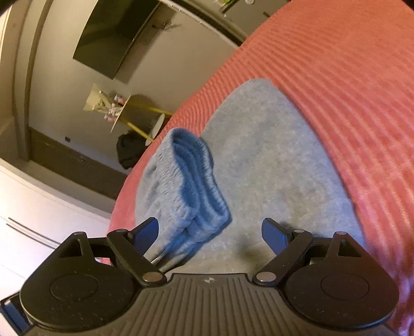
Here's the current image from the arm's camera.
From the viewpoint of this photo, the bedspread at (349, 78) is 0.15 m away.
From the lens, the wall TV at (114, 39) is about 1.48 m away.
The dark bag at (127, 152) has a depth from the camera of 2.32 m.
As the crow flies, the bedspread at (349, 78) to the yellow side table at (140, 116) is 2.53 m.
Between point (349, 91) and the yellow side table at (140, 116), the one lying at greater depth is the yellow side table at (140, 116).
A string stretched from the dark bag at (127, 152) to point (112, 86) would measure 0.88 m.
The distance from the camera to point (90, 224) is 1.90 m.
Weighing point (112, 86) against point (114, 153) for camera distance, the nearer is point (112, 86).
